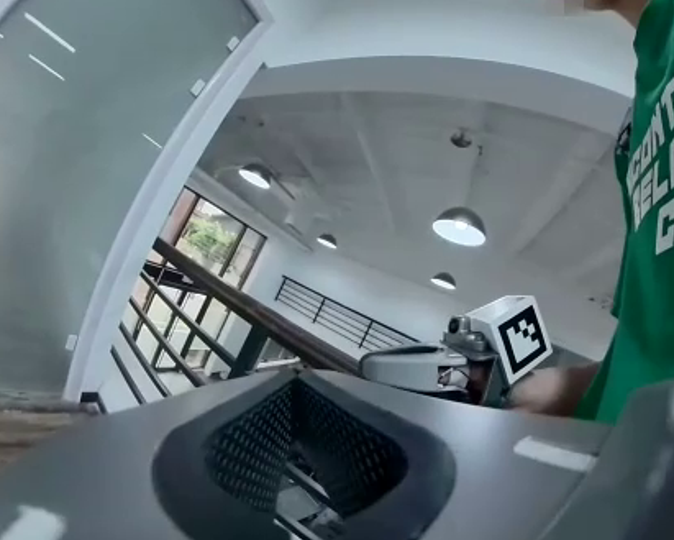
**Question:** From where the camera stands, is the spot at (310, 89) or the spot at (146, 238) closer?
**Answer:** Should be the spot at (146, 238).

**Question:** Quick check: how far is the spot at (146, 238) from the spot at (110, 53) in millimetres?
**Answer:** About 816 millimeters apart.

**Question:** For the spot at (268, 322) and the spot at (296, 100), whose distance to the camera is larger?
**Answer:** The farther one is the spot at (296, 100).

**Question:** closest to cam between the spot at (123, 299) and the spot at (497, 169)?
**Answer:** It looks like the spot at (123, 299) is nearer.

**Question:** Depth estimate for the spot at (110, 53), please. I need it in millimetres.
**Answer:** About 493 millimeters.

